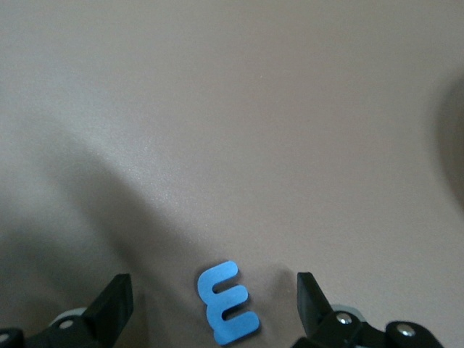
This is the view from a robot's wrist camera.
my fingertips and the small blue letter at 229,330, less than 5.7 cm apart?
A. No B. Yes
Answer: B.
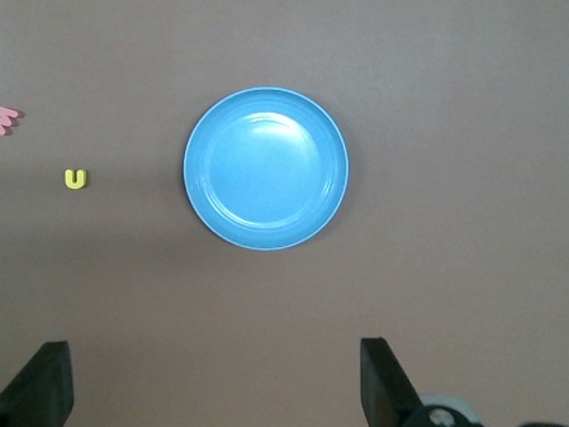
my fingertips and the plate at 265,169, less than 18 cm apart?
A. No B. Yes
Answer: A.
